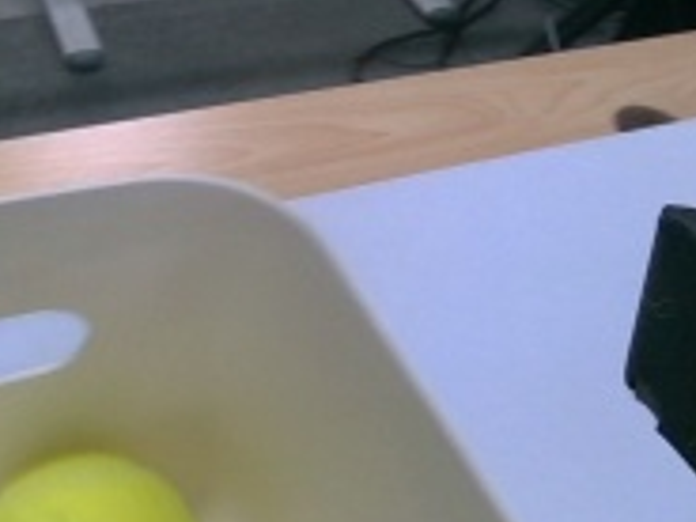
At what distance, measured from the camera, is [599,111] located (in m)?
0.547

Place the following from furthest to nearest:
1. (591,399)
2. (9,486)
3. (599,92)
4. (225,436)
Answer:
(599,92) > (591,399) > (225,436) > (9,486)

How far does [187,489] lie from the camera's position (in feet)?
0.849

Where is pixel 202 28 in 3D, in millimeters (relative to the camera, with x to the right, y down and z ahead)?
(-298, -469, 1672)

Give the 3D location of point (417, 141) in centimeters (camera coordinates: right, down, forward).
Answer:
(3.8, -6.8, 48.5)

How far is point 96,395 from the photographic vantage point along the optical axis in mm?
222

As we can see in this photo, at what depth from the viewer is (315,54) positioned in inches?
66.36

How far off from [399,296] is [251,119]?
15.6cm

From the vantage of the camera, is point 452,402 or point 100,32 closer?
point 452,402

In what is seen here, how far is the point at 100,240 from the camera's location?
0.187 meters

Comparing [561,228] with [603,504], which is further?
[561,228]

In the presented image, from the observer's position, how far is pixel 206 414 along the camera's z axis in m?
0.234

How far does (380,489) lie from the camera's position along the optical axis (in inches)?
6.88

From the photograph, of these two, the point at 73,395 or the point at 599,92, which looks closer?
the point at 73,395

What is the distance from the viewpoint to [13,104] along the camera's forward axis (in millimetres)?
1392

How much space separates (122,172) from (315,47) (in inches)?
53.28

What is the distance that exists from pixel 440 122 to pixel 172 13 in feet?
4.336

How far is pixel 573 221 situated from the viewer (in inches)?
17.02

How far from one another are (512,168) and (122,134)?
0.207 m

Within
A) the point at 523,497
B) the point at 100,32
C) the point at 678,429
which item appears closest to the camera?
the point at 678,429

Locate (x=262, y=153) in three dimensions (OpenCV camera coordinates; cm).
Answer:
(-4.7, -5.8, 44.5)

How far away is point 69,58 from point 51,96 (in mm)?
87
